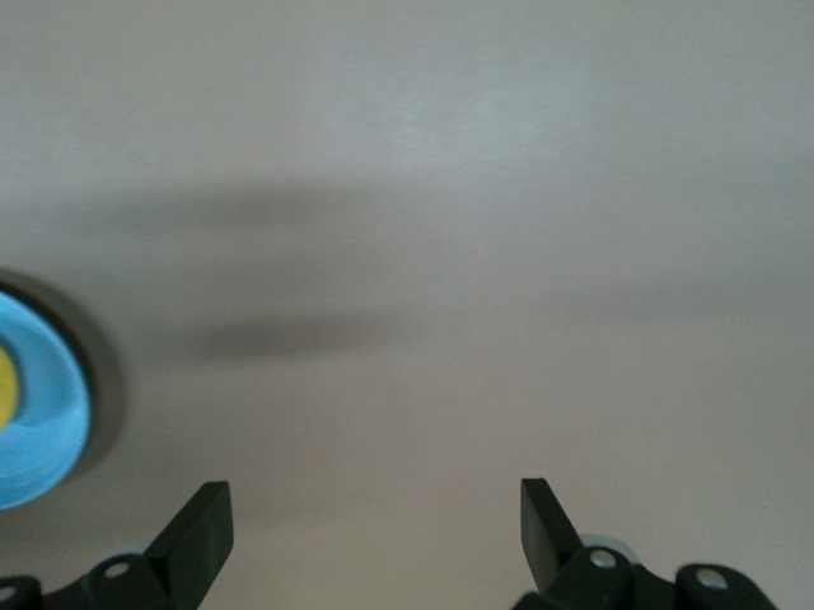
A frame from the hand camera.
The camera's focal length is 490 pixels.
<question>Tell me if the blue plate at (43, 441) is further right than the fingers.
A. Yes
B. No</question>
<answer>B</answer>
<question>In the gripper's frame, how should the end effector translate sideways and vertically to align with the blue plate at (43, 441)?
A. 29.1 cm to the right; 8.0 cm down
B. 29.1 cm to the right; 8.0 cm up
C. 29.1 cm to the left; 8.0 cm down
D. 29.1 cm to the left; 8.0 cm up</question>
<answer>C</answer>
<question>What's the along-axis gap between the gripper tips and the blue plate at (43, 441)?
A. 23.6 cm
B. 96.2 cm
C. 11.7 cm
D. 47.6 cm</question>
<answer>A</answer>
